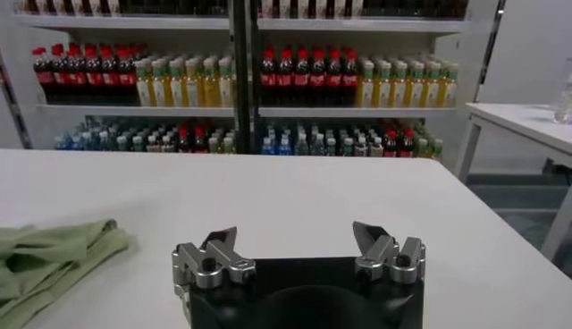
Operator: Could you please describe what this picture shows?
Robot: A robot gripper is held over a white table with a green cloth on it, in front of shelves stocked with rows of bottled drinks.
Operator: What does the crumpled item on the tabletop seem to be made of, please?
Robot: It seems to be made of fabric.
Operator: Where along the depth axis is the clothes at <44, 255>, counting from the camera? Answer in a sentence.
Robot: It's 0.3 m away.
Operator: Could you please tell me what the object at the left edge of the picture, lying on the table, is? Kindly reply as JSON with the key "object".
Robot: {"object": "green cloth"}
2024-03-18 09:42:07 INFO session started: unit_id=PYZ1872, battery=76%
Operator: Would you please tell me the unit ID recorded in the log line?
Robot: PYZ1872
